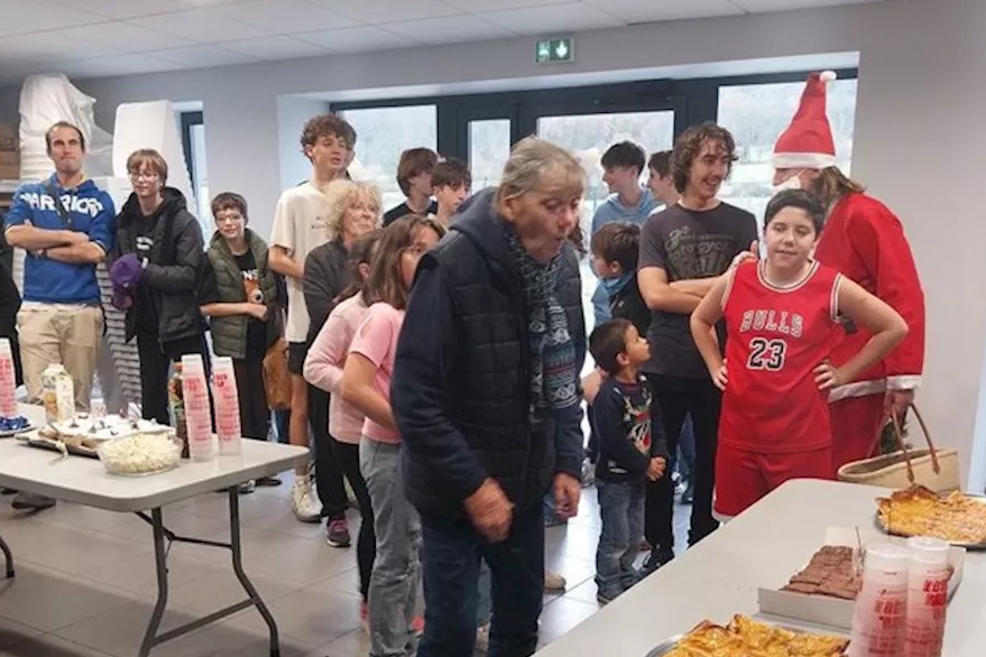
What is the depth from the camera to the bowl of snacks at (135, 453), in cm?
235.5
